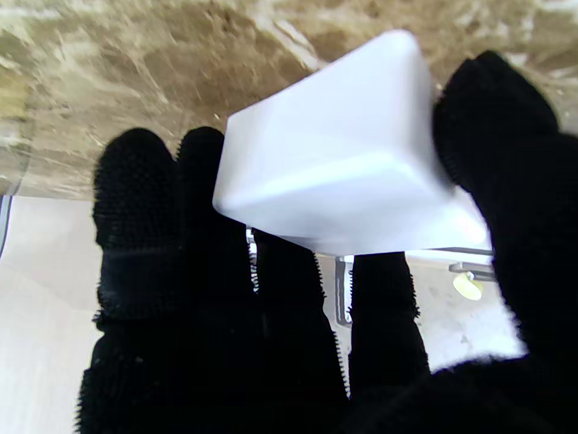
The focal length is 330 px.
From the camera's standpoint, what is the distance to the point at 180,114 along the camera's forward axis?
20.2 cm

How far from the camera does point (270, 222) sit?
11.0cm

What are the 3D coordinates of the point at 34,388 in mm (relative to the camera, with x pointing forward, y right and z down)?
(443, -325, 220)

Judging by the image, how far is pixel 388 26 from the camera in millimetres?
122

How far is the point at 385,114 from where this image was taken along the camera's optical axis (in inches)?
2.89

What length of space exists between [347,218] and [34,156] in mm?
311

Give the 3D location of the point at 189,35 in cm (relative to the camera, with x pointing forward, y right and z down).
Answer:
(13.8, -4.1, -7.5)

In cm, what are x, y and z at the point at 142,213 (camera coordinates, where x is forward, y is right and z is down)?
(8.4, -3.6, -0.1)

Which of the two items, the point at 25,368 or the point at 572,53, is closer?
the point at 572,53

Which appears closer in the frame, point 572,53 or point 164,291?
point 164,291

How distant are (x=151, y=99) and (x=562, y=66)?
0.658 feet

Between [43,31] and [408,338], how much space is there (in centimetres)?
19.5

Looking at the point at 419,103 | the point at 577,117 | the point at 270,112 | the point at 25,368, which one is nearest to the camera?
the point at 419,103

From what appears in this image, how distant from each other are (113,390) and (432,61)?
0.516 ft

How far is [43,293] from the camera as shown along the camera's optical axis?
470 millimetres

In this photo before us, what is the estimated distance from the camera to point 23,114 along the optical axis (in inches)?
8.74

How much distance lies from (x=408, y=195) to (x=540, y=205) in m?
0.031

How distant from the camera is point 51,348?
1.488ft

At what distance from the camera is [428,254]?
507 millimetres

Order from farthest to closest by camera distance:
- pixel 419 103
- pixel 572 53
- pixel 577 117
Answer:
pixel 577 117 → pixel 572 53 → pixel 419 103

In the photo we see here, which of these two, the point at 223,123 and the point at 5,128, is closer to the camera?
the point at 223,123

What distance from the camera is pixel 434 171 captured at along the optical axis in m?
0.074

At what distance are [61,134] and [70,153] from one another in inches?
1.47
